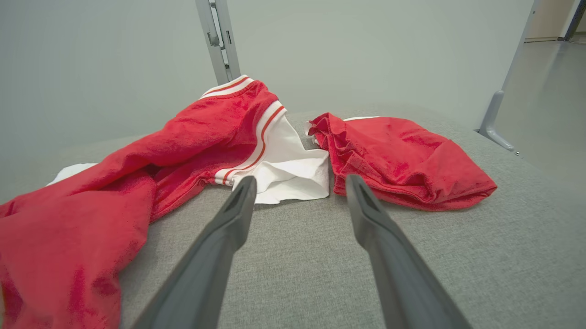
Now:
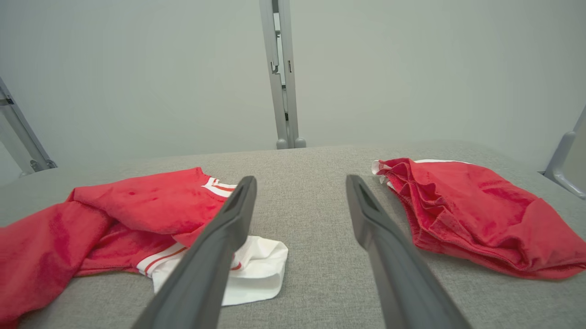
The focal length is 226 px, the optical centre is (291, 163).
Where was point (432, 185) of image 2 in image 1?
[344, 133]
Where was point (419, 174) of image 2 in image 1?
[336, 126]
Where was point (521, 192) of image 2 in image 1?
[434, 136]
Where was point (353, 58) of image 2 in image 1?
[294, 26]
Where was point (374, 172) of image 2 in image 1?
[306, 132]
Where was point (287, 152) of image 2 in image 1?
hidden
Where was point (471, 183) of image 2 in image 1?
[391, 134]
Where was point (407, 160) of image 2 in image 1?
[328, 114]
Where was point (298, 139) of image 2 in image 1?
hidden
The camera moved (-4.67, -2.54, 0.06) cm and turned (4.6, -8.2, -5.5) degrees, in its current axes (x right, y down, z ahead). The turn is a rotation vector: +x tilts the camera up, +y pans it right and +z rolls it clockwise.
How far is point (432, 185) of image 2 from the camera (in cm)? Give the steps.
Match in image 1: (344, 133)
Lens distortion: small
Corrected for the turn = (344, 133) rotated by (-4.6, 8.2, 5.5) degrees = (381, 157)
Shift in x = 381 - 432 = -51 px
Pixels from centre = 381 - 291 = 90 px
Depth = (focal length * move right - pixels from centre * move ahead) / shift = (226 * (-4.67) - 90 * 0.06) / (-51) = (-1055.42 - 5.4) / (-51) = -1060.82 / (-51) = 20.8 cm
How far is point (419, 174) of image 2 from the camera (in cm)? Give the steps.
Match in image 1: (336, 126)
Lens distortion: small
Corrected for the turn = (336, 126) rotated by (-4.6, 8.2, 5.5) degrees = (373, 149)
Shift in x = 373 - 419 = -46 px
Pixels from centre = 373 - 291 = 82 px
Depth = (focal length * move right - pixels from centre * move ahead) / shift = (226 * (-4.67) - 82 * 0.06) / (-46) = (-1055.42 - 4.92) / (-46) = -1060.34 / (-46) = 23.1 cm
